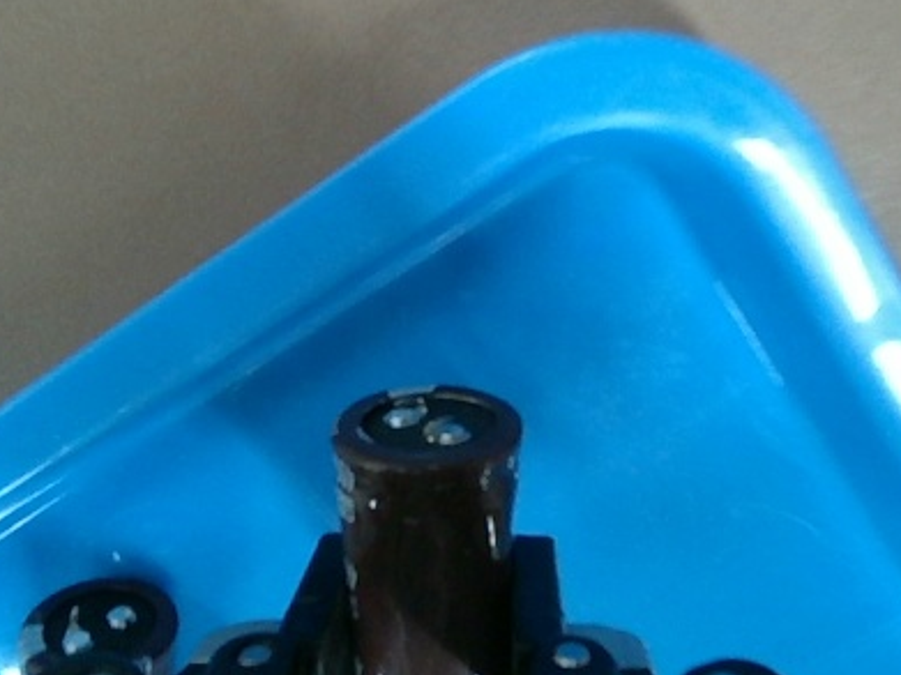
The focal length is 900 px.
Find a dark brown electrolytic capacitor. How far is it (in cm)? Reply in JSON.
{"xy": [425, 457], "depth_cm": 13.1}
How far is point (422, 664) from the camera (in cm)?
13.7
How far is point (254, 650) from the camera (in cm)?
11.8
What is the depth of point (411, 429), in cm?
14.3
